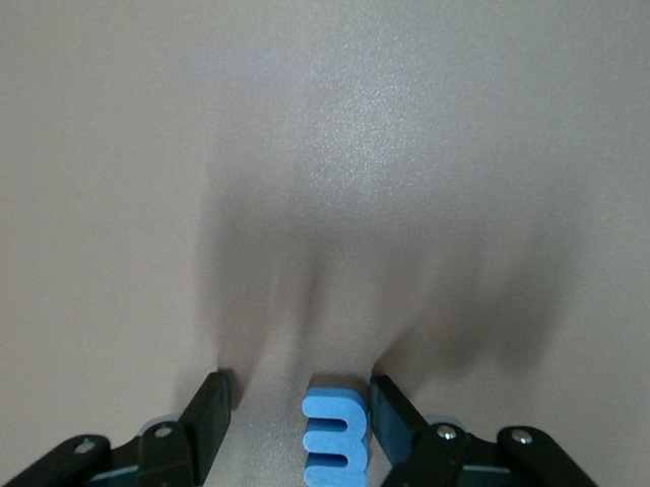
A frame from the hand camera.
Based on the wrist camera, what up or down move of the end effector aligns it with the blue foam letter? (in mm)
down by 11 millimetres
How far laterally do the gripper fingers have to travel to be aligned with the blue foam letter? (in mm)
right by 14 millimetres
